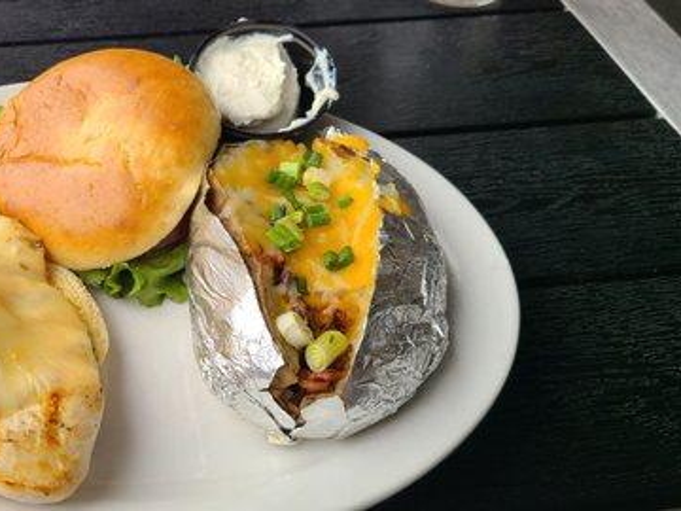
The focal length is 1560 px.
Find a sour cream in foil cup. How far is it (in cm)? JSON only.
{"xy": [263, 80], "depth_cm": 67.8}
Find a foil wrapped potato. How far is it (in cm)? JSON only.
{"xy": [314, 286], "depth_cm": 58.6}
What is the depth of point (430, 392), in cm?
58.3
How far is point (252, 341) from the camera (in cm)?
56.4
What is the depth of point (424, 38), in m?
0.816
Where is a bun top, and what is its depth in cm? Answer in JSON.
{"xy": [101, 154], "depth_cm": 63.4}
